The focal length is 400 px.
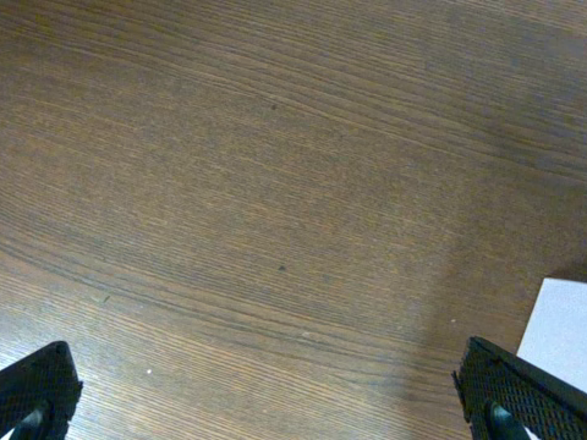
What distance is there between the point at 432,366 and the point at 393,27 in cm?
23.8

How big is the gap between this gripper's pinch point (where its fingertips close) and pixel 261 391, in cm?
19.6

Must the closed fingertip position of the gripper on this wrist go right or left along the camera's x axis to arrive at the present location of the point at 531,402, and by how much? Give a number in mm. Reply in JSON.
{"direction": "right", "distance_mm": 49}

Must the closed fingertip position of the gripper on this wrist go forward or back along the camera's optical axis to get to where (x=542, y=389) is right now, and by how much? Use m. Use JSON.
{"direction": "back", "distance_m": 0.025}

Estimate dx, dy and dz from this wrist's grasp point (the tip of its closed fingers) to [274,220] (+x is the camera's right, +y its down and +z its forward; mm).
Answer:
(-7, -33, 184)

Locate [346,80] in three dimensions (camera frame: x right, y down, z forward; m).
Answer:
(0.037, -0.100, 0.285)

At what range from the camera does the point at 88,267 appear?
278 mm

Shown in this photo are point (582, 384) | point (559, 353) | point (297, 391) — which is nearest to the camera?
point (582, 384)

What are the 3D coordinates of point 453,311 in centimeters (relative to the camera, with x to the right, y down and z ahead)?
(10.7, 6.2, 27.4)

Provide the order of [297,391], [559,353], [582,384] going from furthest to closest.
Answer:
[297,391]
[559,353]
[582,384]

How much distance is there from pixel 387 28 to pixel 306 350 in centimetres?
23.4

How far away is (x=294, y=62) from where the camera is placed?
286mm

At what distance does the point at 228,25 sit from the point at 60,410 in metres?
0.276

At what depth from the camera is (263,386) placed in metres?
0.272

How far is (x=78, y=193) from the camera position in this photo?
28.1 centimetres

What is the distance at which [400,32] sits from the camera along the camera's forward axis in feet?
0.943

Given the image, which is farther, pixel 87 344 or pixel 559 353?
pixel 87 344

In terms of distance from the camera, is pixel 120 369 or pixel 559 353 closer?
pixel 559 353

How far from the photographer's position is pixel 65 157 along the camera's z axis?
0.929 feet

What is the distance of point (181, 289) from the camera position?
27.6cm

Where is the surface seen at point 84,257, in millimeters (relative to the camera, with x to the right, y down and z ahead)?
(-151, 27, 278)

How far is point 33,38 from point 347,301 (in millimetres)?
306

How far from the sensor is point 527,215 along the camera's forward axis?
278 millimetres

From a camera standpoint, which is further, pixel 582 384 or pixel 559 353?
pixel 559 353

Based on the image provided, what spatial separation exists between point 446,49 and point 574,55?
0.285 feet

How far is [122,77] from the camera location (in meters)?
0.287
